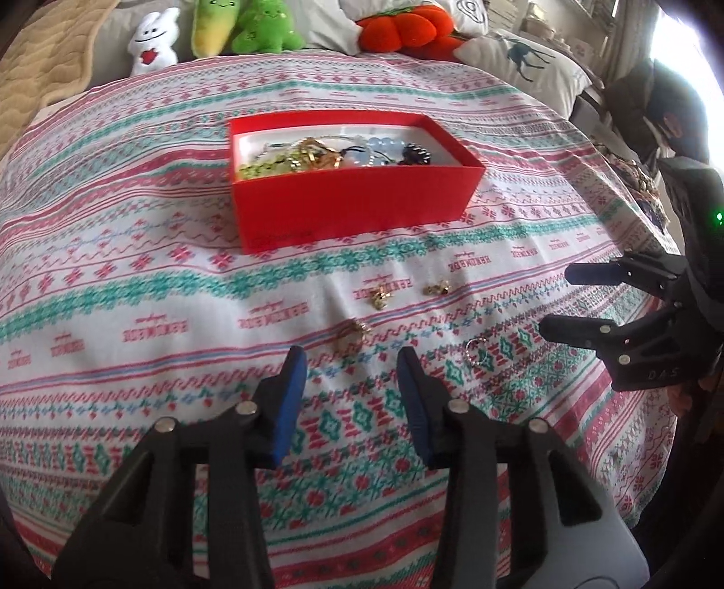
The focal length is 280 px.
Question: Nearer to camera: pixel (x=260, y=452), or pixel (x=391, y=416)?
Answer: The nearer one is pixel (x=260, y=452).

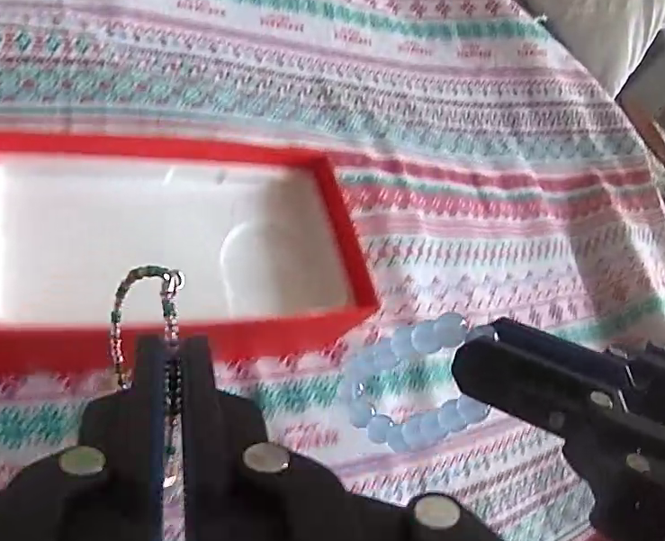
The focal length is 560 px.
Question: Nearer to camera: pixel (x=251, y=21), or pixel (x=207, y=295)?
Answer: The nearer one is pixel (x=207, y=295).

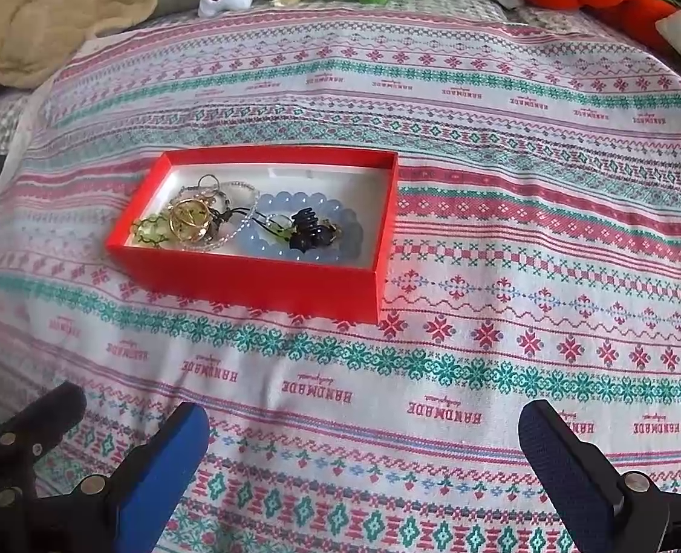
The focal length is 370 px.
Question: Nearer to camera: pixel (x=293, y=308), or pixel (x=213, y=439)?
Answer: The nearer one is pixel (x=213, y=439).

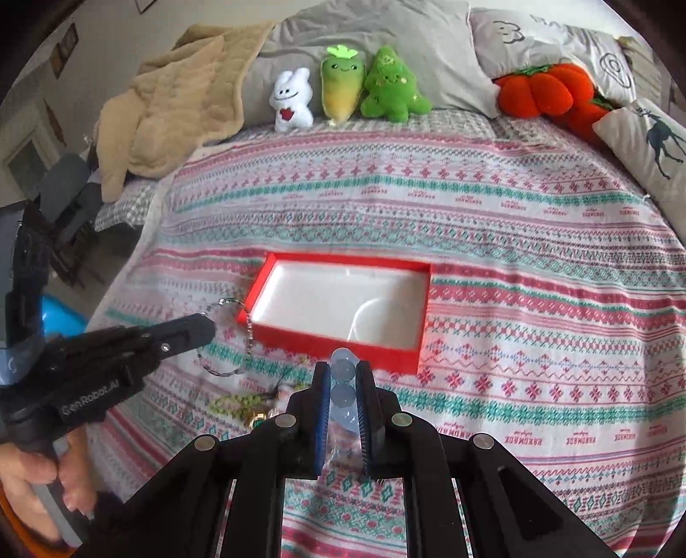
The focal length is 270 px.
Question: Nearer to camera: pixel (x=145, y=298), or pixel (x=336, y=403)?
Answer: The nearer one is pixel (x=336, y=403).

